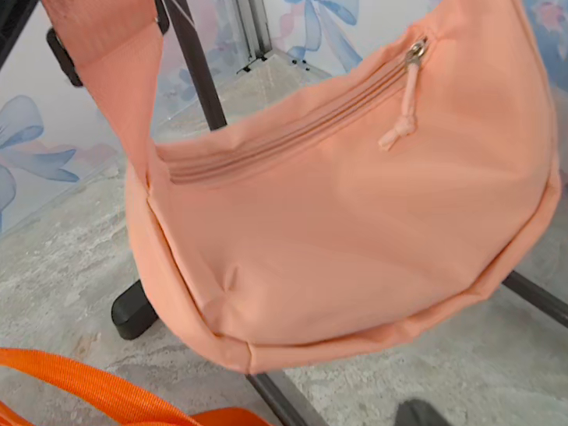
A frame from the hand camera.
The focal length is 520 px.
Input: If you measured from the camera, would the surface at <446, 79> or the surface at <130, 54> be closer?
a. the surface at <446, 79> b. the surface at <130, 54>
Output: b. the surface at <130, 54>
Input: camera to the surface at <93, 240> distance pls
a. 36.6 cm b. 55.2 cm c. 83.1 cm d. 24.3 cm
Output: b. 55.2 cm
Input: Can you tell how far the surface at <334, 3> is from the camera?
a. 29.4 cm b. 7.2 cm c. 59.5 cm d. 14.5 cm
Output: c. 59.5 cm
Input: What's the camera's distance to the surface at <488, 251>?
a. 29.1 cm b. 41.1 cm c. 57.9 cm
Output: a. 29.1 cm
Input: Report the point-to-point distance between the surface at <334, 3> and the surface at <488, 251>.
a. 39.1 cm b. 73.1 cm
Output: a. 39.1 cm
